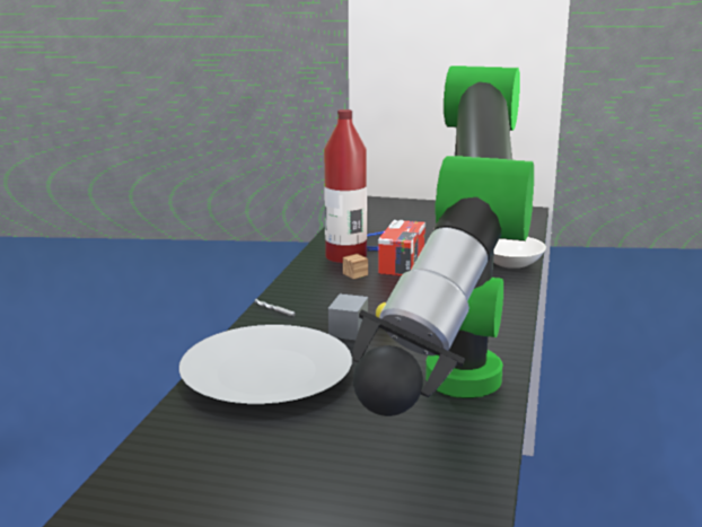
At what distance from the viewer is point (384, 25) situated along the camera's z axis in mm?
2069

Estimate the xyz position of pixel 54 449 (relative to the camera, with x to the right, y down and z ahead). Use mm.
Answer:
(-859, 540, 2414)

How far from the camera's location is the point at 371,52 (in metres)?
2.100

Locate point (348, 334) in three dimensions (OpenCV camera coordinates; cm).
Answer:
(-0.5, 11.9, 138.8)

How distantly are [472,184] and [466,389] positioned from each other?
1.392ft

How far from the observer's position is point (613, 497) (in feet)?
7.186

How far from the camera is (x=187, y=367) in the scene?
1259mm

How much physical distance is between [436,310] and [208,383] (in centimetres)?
54.2

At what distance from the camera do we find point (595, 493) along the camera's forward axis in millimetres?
2204

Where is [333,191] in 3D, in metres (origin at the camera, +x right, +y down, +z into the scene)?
(-0.036, -0.147, 1.695)

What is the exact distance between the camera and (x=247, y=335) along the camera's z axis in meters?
1.370

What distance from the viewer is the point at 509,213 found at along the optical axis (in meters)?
0.854

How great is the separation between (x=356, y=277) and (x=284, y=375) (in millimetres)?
430

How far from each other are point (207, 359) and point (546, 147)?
1139 mm

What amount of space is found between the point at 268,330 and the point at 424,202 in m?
0.891

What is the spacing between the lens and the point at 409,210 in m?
2.100

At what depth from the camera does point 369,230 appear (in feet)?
6.381

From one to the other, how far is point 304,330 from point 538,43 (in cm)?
103.2
